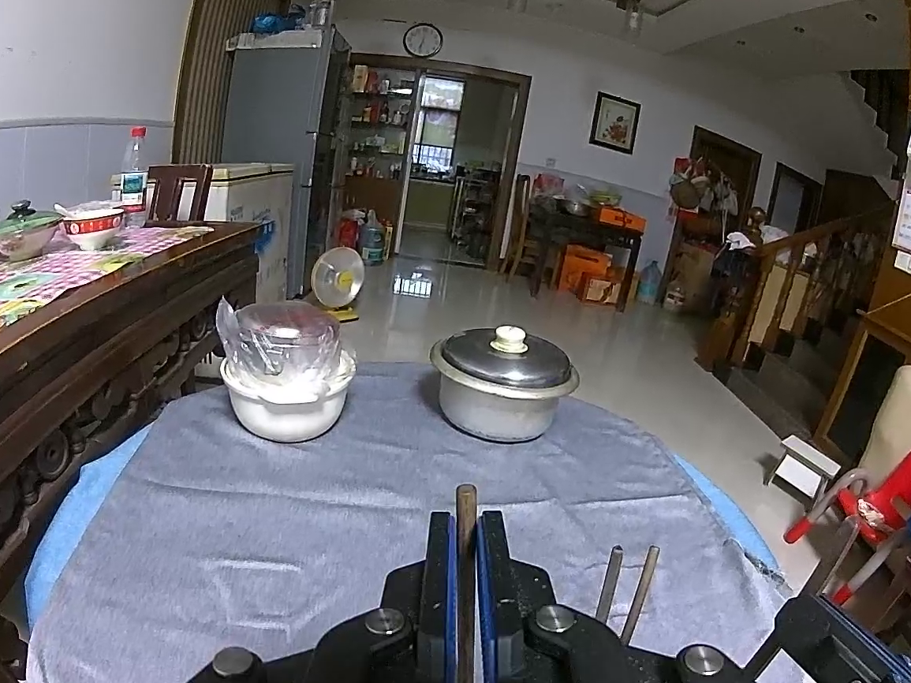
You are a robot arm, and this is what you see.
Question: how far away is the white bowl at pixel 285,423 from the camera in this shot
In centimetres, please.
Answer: About 57.0 centimetres.

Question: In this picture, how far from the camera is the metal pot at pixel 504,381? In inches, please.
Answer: About 25.0 inches.

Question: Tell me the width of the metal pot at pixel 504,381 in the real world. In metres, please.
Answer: About 0.199 metres across.

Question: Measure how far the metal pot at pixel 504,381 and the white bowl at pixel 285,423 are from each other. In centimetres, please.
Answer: Roughly 28.6 centimetres.

